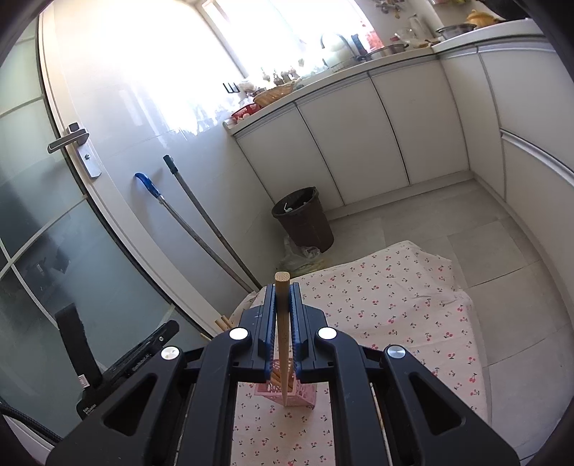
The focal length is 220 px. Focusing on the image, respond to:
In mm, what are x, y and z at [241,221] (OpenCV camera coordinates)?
(-201, -74, 1049)

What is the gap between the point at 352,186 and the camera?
3.792 ft

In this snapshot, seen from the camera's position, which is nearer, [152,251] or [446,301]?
[446,301]

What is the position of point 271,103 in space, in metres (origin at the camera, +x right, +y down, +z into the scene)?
(-0.067, -0.740, 1.064)

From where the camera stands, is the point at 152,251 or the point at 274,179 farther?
the point at 274,179

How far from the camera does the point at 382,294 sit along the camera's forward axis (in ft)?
1.48

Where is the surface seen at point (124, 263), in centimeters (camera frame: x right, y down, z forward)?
(-38.5, 6.5, 43.4)

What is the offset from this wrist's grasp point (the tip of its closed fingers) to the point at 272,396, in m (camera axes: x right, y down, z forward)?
(-0.018, 0.223, 0.163)

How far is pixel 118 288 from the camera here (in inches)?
15.86

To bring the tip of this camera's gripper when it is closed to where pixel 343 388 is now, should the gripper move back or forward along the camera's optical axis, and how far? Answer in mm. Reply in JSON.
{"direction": "back", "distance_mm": 78}

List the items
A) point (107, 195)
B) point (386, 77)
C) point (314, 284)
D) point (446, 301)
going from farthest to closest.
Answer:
point (386, 77) > point (314, 284) > point (107, 195) > point (446, 301)

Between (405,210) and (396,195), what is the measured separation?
0.11 m

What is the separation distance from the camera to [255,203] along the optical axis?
3.893ft

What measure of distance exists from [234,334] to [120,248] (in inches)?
20.47

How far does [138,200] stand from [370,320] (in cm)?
73.0

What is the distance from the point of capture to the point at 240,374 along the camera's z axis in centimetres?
6.5

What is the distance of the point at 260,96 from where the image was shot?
1.07m

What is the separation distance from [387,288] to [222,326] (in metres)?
0.36

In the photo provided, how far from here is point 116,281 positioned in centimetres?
40.1

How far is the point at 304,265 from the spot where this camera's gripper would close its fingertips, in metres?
0.97

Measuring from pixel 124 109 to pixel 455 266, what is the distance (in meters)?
1.37

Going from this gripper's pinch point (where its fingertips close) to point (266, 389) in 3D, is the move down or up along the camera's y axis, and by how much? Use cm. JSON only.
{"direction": "down", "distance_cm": 23.2}

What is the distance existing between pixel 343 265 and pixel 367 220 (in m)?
0.67

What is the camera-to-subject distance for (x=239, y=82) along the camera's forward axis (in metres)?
1.36

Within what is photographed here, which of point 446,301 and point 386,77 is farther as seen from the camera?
point 386,77

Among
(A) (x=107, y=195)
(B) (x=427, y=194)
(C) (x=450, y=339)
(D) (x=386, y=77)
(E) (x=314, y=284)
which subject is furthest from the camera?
(B) (x=427, y=194)

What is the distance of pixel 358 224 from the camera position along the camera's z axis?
46.52 inches
